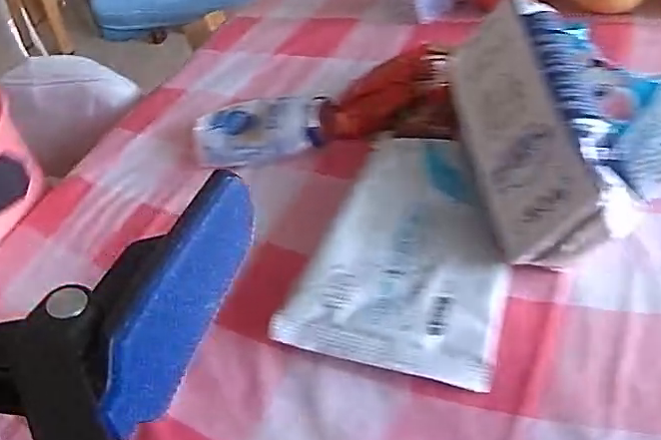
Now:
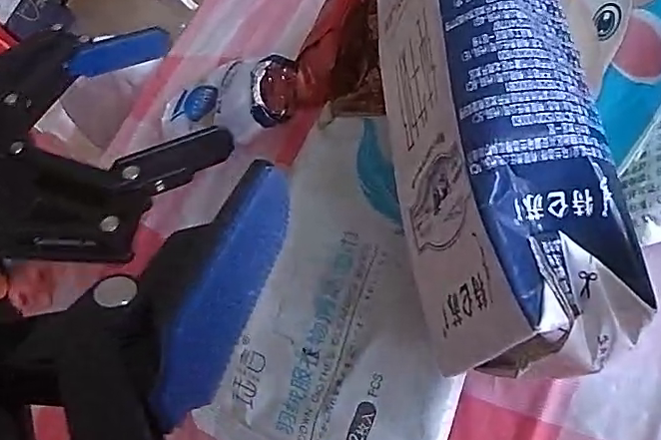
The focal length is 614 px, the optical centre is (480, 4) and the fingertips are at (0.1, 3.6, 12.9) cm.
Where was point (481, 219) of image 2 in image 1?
[574, 154]
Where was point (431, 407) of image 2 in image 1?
[491, 298]
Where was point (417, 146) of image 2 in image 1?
[507, 134]
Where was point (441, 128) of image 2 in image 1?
[532, 119]
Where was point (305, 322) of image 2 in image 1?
[386, 254]
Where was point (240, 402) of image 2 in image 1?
[330, 309]
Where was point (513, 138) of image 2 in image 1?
[586, 120]
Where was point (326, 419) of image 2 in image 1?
[411, 310]
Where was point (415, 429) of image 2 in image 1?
[481, 311]
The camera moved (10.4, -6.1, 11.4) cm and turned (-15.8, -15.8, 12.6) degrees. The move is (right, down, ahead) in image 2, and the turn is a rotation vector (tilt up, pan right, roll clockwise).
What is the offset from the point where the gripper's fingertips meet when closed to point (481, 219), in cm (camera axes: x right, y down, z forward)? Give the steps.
Same point in image 1: (574, 154)
Lens distortion: small
Without the rotation = (574, 154) rotated by (15.8, 15.8, -12.6) degrees = (769, -58)
Parallax in x = 769 - 481 = 288 px
Pixels from centre = 769 - 480 = 289 px
Depth = (focal length * move right - pixels from centre * move ahead) / parallax = (614 * 10.4 - 289 * 11.4) / 288 = (6385.6 - 3294.6) / 288 = 3091 / 288 = 10.7 cm
Right of the camera = (x - centre x) * depth / focal length = (481 - 480) * 10.7 / 614 = 0.0 cm
Down from the camera = (y - centre y) * depth / focal length = (219 - 4) * 10.7 / 614 = 3.7 cm
From the fingertips = (right, down, depth) - fingertips = (0.0, 3.7, 10.7) - (0.1, 3.6, 12.9) = (-0.1, 0.1, -2.2) cm
If I closed now, would that point be between the fingertips? yes
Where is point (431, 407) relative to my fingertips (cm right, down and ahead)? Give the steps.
Same point in image 1: (491, 298)
Lens distortion: too large to triangulate
Depth by eye ≈ 13.5 cm
Right of the camera ≈ -1.3 cm
Down from the camera ≈ 10.6 cm
From the fingertips = (right, down, depth) - fingertips = (-1.3, 10.6, 13.5) - (0.1, 3.6, 12.9) = (-1.4, 7.0, 0.6) cm
If I closed now, would that point be between the fingertips? no
